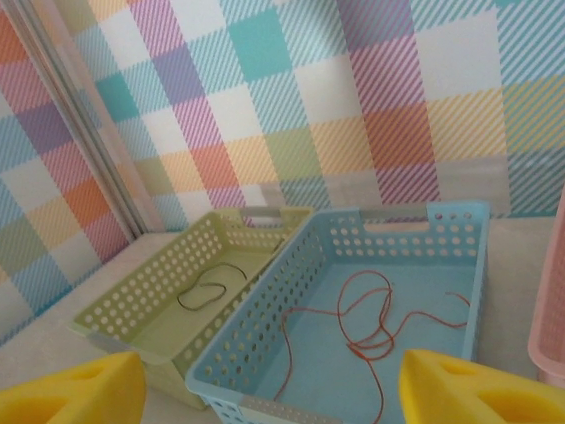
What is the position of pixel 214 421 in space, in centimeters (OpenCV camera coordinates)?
(-6.6, 20.4, 37.2)

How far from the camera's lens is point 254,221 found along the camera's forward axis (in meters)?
0.63

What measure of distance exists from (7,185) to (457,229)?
0.77 meters

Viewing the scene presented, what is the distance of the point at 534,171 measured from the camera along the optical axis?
0.52 metres

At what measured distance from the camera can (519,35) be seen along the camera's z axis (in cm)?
45.7

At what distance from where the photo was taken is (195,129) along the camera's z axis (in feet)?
2.39

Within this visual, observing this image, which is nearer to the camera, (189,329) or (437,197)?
(189,329)

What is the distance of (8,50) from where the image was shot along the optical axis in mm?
733

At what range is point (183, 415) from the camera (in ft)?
1.28

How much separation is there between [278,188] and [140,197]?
1.223 feet

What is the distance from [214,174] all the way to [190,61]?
20.9cm

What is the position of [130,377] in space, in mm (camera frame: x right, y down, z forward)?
(-34, 37, 85)

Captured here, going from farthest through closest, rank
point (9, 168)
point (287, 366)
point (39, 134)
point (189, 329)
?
point (39, 134) → point (9, 168) → point (189, 329) → point (287, 366)

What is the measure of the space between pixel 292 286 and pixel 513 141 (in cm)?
33.5

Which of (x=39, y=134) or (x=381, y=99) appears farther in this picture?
(x=39, y=134)

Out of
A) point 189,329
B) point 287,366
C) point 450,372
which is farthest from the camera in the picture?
point 189,329

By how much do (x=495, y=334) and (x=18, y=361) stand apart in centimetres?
64.8

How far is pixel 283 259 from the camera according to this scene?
1.485 ft

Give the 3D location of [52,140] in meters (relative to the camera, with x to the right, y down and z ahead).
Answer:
(-0.477, -0.149, 0.794)

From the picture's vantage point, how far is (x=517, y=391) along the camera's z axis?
0.235 ft

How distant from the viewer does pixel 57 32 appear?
759 mm

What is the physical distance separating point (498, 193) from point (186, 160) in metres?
0.54
